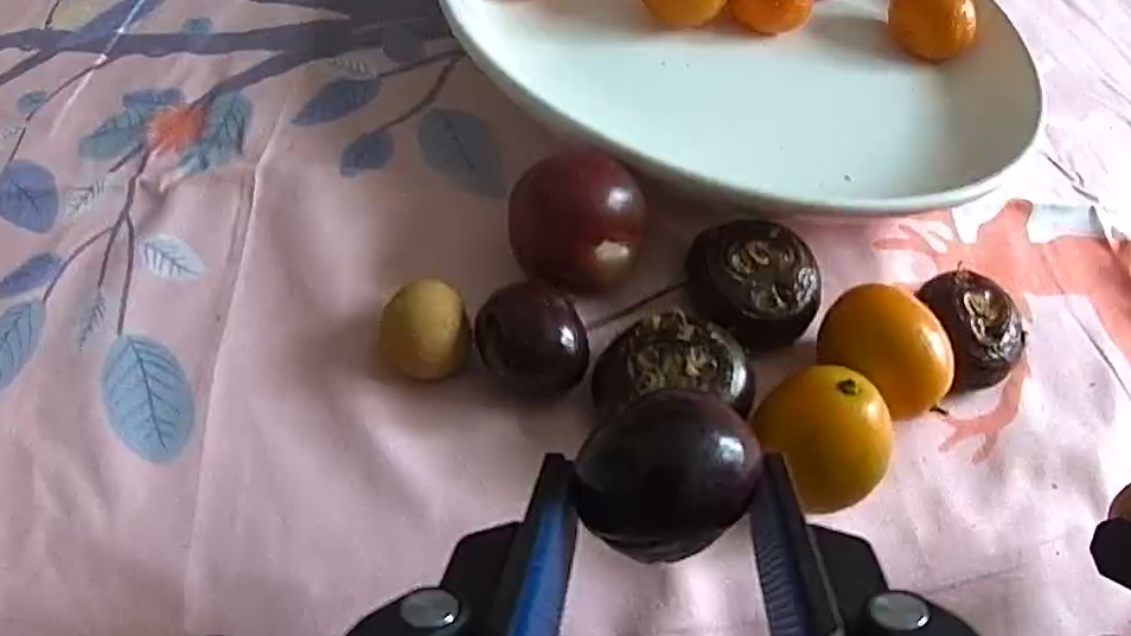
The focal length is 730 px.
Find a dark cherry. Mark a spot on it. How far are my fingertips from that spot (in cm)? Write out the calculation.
Where the fingertips would meet: at (659, 477), depth ≈ 13.1 cm
Dark cherry: at (531, 340), depth ≈ 17.7 cm
Forward = object depth - fingertip depth = 17.7 - 13.1 = 4.6 cm
Right of the fingertips ≈ -3.1 cm
Down from the fingertips ≈ -2.2 cm
Distance = sqrt(forward^2 + right^2 + down^2) = sqrt(4.6^2 + (-3.1)^2 + (-2.2)^2) = 6.0 cm
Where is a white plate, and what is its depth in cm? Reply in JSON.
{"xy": [815, 121], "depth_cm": 26.7}
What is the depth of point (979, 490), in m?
0.195
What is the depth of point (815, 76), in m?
0.284
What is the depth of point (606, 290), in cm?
20.0
